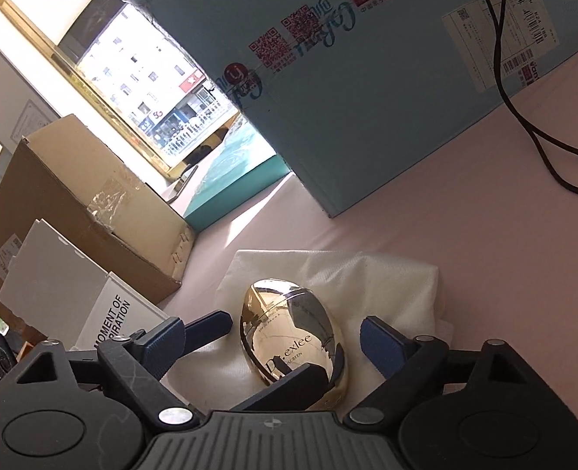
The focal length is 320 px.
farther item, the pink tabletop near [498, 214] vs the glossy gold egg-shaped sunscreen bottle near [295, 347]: The pink tabletop
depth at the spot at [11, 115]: 126.8 cm
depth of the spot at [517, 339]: 11.6 cm
